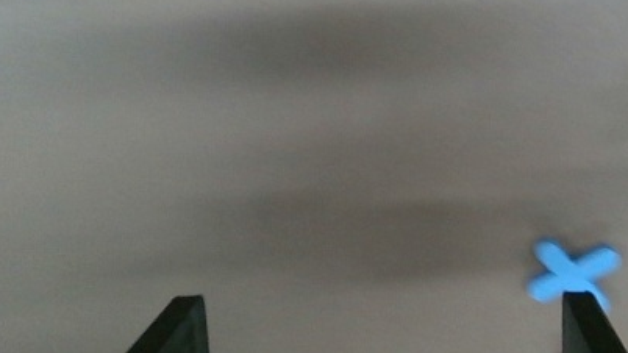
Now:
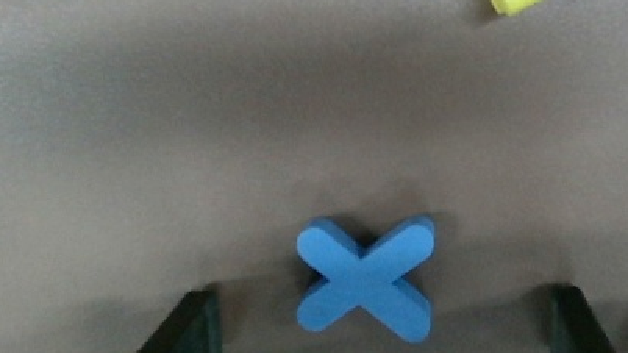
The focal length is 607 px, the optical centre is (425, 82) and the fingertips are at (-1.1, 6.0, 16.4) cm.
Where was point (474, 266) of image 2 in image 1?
out of view
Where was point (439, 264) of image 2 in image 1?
[622, 275]
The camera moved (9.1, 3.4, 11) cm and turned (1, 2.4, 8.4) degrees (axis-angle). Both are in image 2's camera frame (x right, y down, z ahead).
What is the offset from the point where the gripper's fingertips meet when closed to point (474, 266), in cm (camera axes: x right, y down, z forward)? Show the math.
Same point in image 1: out of view, so can't triangulate
Depth by eye ≈ 14.4 cm
Right of the camera = (x - centre x) × depth / focal length = (474 - 425) × 14.4 / 607 = 1.2 cm
Down from the camera = (y - centre y) × depth / focal length = (266 - 82) × 14.4 / 607 = 4.4 cm
From the fingertips = (right, down, depth) - fingertips = (1.2, 4.4, 14.4) - (-1.1, 6.0, 16.4) = (2.3, -1.6, -2.0) cm
Between the fingers? maybe
